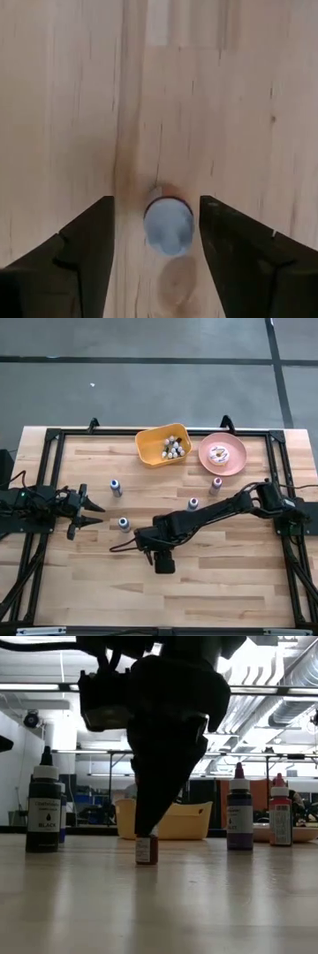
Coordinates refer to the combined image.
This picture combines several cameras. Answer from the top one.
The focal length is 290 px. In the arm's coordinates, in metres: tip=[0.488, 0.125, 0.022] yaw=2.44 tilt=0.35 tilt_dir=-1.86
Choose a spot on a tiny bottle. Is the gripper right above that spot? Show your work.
Tiny bottle: at (167, 224)
Where the gripper would land: (160, 206)
Offset right in the image ≈ 0.003 m
Offset up in the image ≈ -0.003 m
Image right, in the arm's axes = (cos(yaw), sin(yaw)) = (cos(2.44), sin(2.44)) = (-0.764, 0.645)
Image up, in the arm's axes = (-sin(yaw), cos(yaw)) = (-0.645, -0.764)
Move = offset right × image right + offset up × image up = 0.003 × (-0.764, 0.645) + (-0.003) × (-0.645, -0.764) = (0.000, 0.004) m
Goal = tip + move = (0.488, 0.125) + (0.000, 0.004) = (0.488, 0.129) m
Length of the move = √(0.000² + 0.004²) = 0.004 m
Lined up (within 0.02 m)? 0.004 < 0.02, so yes
